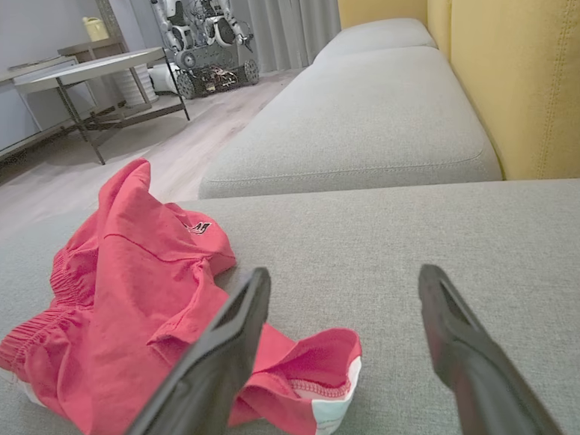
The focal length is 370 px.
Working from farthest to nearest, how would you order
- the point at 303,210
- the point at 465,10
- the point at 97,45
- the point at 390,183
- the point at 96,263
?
the point at 97,45
the point at 465,10
the point at 390,183
the point at 303,210
the point at 96,263

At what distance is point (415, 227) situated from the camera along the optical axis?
1.160ft

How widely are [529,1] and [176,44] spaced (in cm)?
360.6

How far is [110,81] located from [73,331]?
368.0 centimetres

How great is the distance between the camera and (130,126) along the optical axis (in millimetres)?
2854

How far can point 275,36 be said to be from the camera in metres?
3.71

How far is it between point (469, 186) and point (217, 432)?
1.397 feet

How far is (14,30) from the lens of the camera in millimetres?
2790

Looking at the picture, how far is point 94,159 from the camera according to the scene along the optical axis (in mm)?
2326

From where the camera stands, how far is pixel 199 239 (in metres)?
0.36

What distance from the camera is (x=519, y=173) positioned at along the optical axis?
557mm

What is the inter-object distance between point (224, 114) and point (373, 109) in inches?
80.64

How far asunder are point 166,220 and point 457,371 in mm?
290

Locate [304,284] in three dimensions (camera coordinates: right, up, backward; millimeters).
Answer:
(13, -58, -315)

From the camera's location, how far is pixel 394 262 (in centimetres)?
31.3

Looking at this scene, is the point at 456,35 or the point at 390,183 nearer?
the point at 390,183

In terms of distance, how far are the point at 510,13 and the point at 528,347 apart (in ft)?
1.92

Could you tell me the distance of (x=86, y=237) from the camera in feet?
1.27

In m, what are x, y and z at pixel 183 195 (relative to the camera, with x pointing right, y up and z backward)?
(-0.426, 0.087, -1.573)

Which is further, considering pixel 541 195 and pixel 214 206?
pixel 214 206

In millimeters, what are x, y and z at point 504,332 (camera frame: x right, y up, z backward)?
(144, -77, -227)

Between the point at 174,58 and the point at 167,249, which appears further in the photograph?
the point at 174,58

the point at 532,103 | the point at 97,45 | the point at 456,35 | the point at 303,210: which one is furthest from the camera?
the point at 97,45
